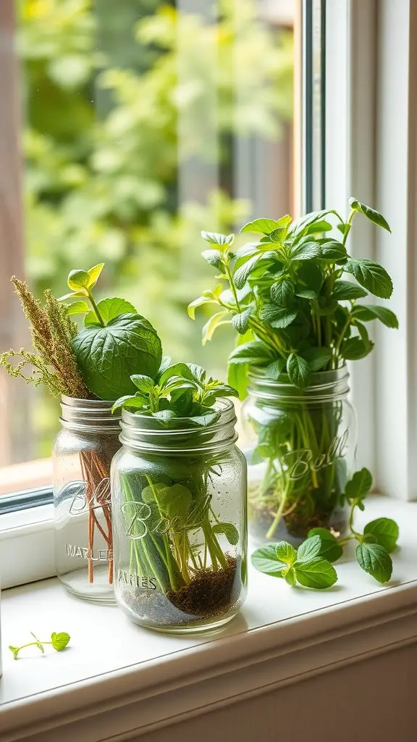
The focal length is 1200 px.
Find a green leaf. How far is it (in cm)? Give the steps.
Location: (116, 354)
Endpoints: (82, 376), (155, 331)
Apparent size = √((155 − 82)² + (376 − 331)²) = 86 px
Real size ≈ 5.7 cm
Distance = focal length × real size / apparent size = 1200 × 5.7 / 86 = 79.5 cm
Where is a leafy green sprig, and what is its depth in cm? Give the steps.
Location: (295, 295)
Endpoints: (192, 318), (384, 269)
Apparent size = √((384 − 192)² + (318 − 269)²) = 198 px
Real size ≈ 14.0 cm
Distance = focal length × real size / apparent size = 1200 × 14.0 / 198 = 84.8 cm
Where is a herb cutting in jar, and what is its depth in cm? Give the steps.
Location: (177, 502)
Endpoints: (169, 358), (179, 624)
Apparent size = √((179 − 169)² + (624 − 358)²) = 266 px
Real size ≈ 17.3 cm
Distance = focal length × real size / apparent size = 1200 × 17.3 / 266 = 78.0 cm
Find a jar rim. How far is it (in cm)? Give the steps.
Location: (179, 431)
Endpoints: (119, 437), (234, 428)
Apparent size = √((234 − 119)² + (437 − 428)²) = 115 px
Real size ≈ 7.4 cm
Distance = focal length × real size / apparent size = 1200 × 7.4 / 115 = 77.2 cm
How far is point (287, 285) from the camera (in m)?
0.827
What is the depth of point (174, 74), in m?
1.042
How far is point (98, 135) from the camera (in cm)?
97.0
